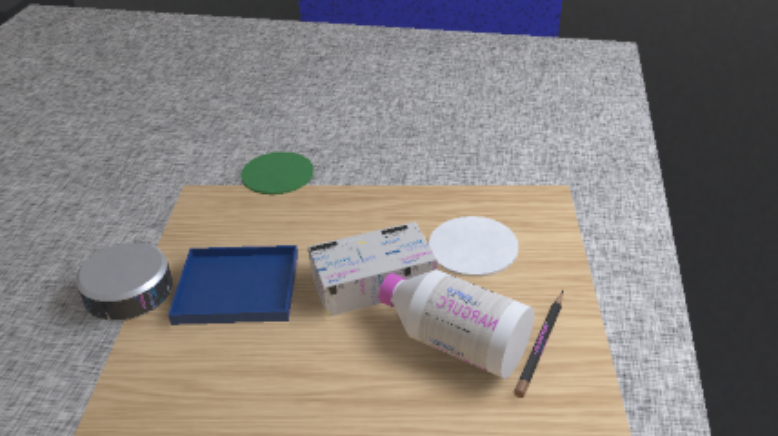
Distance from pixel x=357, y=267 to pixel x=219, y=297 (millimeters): 145 millimetres
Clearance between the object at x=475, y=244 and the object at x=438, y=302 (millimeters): 56 millimetres
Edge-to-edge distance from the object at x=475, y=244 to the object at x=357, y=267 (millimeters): 12 millimetres
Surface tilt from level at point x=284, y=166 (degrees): 0 degrees
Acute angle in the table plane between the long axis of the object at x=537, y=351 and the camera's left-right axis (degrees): 64 degrees
